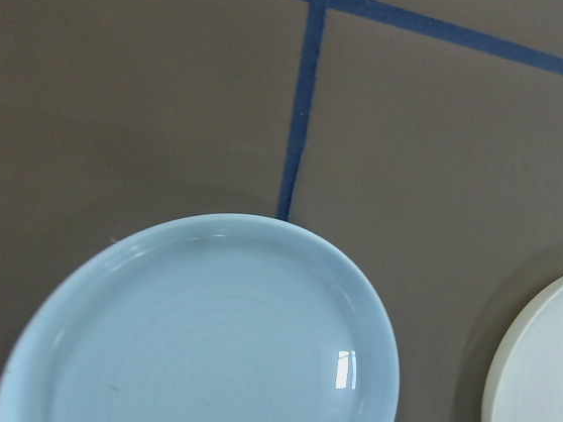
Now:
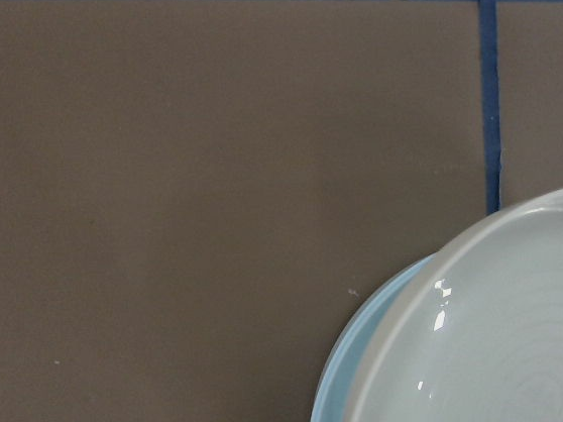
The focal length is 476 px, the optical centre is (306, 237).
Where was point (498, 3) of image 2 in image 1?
[329, 9]
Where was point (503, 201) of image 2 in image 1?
[296, 194]
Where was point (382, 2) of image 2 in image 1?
out of view
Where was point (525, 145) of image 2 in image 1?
[332, 149]
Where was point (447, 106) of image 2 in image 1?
[256, 89]
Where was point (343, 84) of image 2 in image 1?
[149, 37]
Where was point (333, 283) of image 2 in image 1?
[97, 225]
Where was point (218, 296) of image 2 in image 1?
out of view
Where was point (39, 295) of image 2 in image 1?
out of view
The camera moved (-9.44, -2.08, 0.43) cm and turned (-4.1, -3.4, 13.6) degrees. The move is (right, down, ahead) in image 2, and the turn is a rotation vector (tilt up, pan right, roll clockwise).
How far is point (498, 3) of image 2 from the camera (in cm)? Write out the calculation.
In image 1: (329, 9)
Lens distortion: small
With the camera's turn undone = (329, 9) rotated by (4.1, 3.4, -13.6) degrees = (298, -37)
Disparity in x = 298 - 498 = -200 px
Pixels from centre = 298 - 306 = -8 px
Depth = (focal length * move right - pixels from centre * move ahead) / disparity = (476 * (-9.44) - (-8) * 0.43) / (-200) = (-4493.44 - (-3.44)) / (-200) = -4490 / (-200) = 22.4 cm
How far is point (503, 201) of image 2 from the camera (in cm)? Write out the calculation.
In image 1: (296, 194)
Lens distortion: small
With the camera's turn undone = (296, 194) rotated by (4.1, 3.4, -13.6) degrees = (310, 160)
Disparity in x = 310 - 503 = -193 px
Pixels from centre = 310 - 306 = 4 px
Depth = (focal length * move right - pixels from centre * move ahead) / disparity = (476 * (-9.44) - 4 * 0.43) / (-193) = (-4493.44 - 1.72) / (-193) = -4495.16 / (-193) = 23.3 cm
